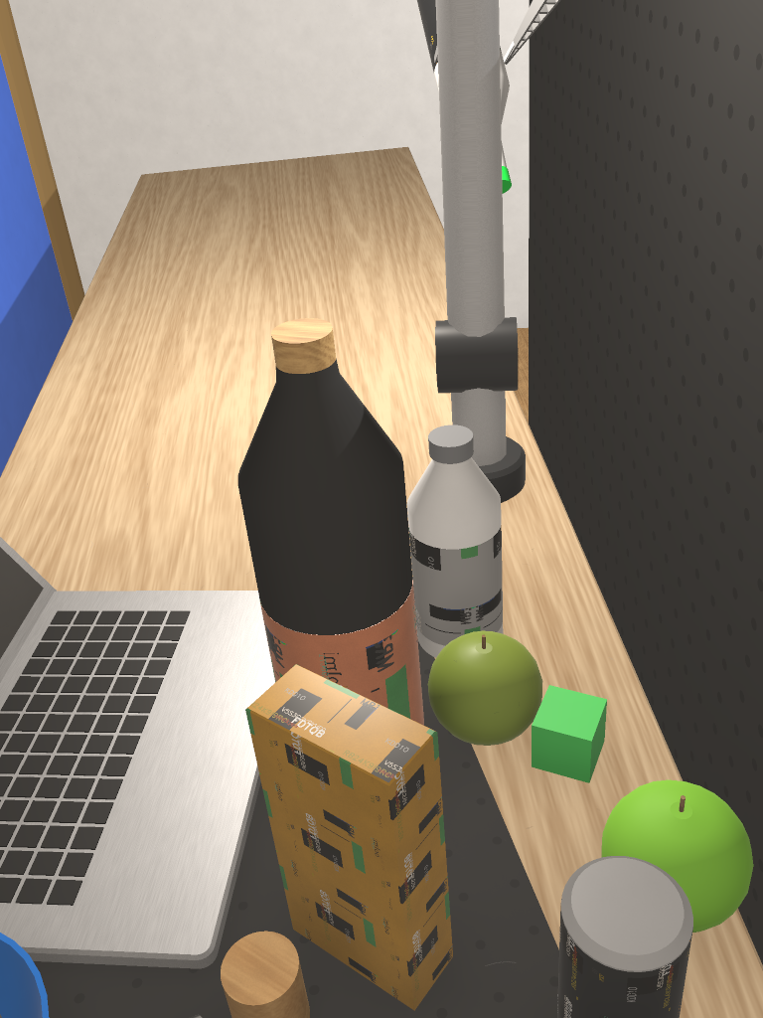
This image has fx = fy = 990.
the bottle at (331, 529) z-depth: 49.0 centimetres
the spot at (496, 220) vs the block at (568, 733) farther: The spot at (496, 220)
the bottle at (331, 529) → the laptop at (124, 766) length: 26.9 centimetres
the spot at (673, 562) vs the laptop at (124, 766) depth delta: 75.6 centimetres
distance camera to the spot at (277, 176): 191.5 centimetres
